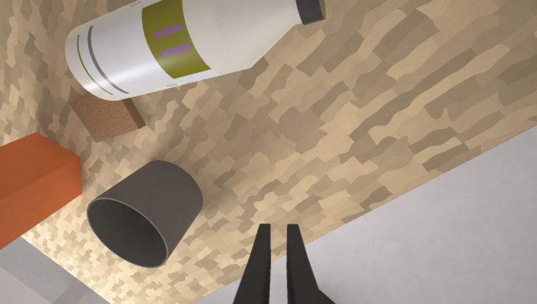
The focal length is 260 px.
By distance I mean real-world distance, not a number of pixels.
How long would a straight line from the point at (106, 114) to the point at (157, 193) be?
0.109 m
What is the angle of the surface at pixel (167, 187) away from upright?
3°
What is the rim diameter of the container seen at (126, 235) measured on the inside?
0.096 m
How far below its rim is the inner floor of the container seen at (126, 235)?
0.076 m
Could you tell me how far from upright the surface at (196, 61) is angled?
58°
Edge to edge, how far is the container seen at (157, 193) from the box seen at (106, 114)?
0.044 m
